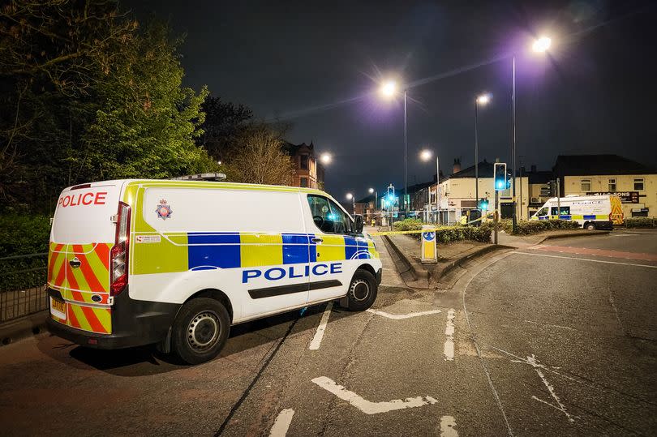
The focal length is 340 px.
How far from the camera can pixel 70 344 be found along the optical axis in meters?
4.64

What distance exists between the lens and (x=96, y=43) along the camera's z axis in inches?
289

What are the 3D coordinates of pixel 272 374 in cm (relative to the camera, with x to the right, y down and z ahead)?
(-59, 165, 361)

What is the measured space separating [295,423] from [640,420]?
8.98 ft

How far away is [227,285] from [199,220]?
844 mm

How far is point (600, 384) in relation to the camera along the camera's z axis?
3303 millimetres

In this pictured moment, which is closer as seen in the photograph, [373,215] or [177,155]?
[177,155]

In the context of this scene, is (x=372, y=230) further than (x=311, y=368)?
Yes

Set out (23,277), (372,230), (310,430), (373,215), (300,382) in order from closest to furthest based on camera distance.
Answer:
1. (310,430)
2. (300,382)
3. (23,277)
4. (372,230)
5. (373,215)

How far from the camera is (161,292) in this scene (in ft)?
11.7

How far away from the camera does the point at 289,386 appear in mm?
3334

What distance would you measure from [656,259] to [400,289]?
10.7 meters

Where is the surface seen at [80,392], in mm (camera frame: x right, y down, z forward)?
(-2404, 1684, 3297)

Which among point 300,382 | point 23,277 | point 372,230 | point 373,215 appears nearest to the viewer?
point 300,382

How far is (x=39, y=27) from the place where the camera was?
7023mm

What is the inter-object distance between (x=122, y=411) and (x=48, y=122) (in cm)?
1017

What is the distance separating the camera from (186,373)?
3.66 meters

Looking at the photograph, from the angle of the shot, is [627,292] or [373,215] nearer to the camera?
[627,292]

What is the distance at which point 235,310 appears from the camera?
4203 millimetres

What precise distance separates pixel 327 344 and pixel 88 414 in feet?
8.36

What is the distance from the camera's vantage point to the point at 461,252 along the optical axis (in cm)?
1202

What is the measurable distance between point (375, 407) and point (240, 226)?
2570mm

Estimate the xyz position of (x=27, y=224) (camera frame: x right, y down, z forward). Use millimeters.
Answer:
(-6319, 119, 7145)
